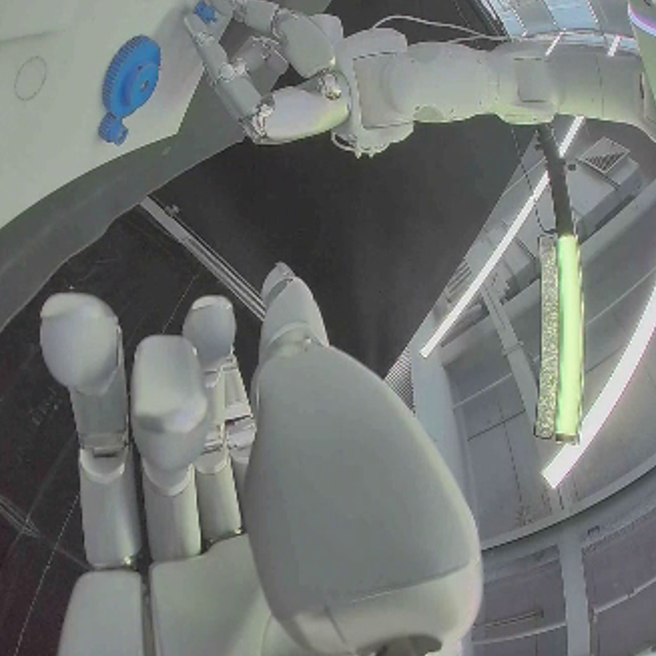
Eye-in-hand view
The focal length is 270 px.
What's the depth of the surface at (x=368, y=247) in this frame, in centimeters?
103.5 centimeters.
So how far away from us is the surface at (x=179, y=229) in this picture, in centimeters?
98.1 centimeters.
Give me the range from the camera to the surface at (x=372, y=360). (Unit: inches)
49.5 inches.
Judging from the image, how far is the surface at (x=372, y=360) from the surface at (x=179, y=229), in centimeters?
96.1 centimeters.
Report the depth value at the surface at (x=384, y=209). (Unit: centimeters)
97.0 centimeters.
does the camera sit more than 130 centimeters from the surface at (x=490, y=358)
Yes.
